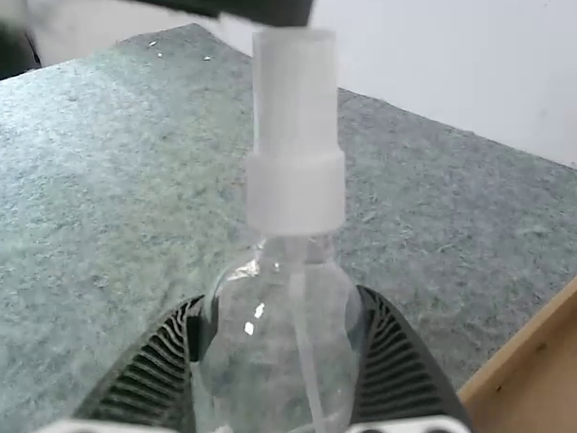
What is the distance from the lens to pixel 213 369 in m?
0.114

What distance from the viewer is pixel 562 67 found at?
0.403m

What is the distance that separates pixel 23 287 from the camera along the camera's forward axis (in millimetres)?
265

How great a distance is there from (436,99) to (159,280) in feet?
1.265

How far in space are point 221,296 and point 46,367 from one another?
17.2 centimetres

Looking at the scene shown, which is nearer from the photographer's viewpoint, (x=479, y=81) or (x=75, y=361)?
(x=75, y=361)

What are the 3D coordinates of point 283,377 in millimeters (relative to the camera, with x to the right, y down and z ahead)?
(-1, 41, 110)

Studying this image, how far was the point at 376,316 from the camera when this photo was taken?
11.0 cm

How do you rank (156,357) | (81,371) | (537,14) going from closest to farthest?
(156,357)
(81,371)
(537,14)

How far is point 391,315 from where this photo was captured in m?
0.109

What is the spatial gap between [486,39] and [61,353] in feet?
1.510

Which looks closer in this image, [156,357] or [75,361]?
[156,357]

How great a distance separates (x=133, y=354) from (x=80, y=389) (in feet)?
0.513

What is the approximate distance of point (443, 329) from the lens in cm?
26.5

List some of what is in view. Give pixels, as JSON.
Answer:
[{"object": "clear bottle", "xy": [272, 366]}]

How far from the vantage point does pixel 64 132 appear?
394 mm

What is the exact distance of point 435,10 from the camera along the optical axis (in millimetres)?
453

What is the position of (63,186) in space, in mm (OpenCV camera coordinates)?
(-173, -23, 335)
